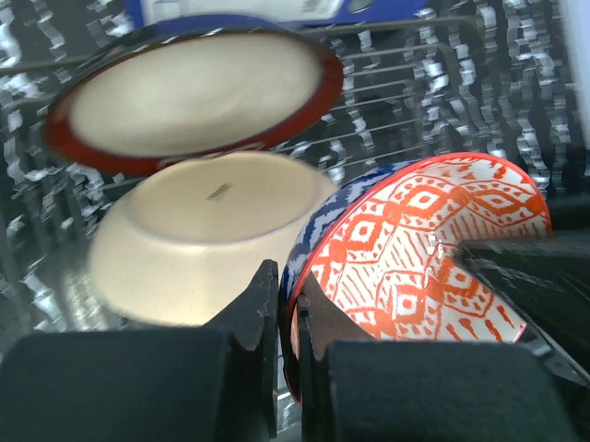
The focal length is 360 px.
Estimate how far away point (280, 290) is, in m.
0.118
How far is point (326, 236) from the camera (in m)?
0.108
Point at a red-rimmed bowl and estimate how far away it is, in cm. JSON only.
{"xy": [193, 91], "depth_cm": 21.8}
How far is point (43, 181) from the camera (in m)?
0.311
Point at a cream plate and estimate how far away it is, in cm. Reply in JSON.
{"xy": [204, 231], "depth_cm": 21.4}
